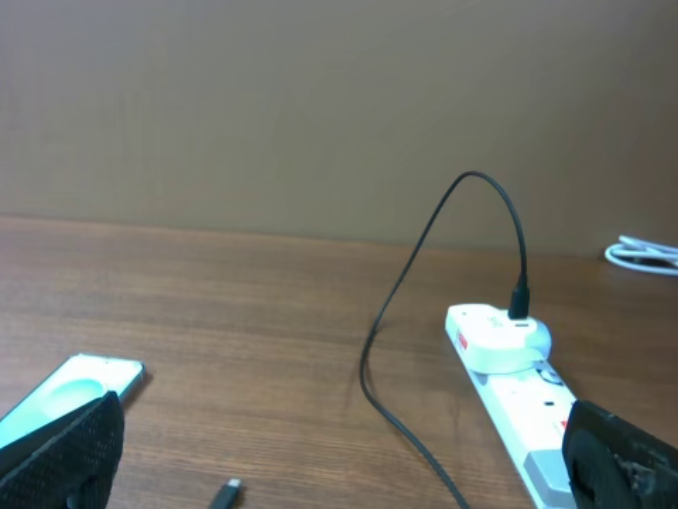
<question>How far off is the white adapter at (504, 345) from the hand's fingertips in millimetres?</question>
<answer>Approximately 290 millimetres</answer>
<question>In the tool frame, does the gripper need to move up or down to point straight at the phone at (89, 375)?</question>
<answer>Down</answer>
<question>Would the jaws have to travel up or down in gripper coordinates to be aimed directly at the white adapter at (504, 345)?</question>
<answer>Down</answer>
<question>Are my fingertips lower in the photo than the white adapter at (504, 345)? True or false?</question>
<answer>True</answer>
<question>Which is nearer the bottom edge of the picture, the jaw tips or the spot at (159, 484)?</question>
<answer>The spot at (159, 484)</answer>
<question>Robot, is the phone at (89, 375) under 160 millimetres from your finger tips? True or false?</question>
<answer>False</answer>
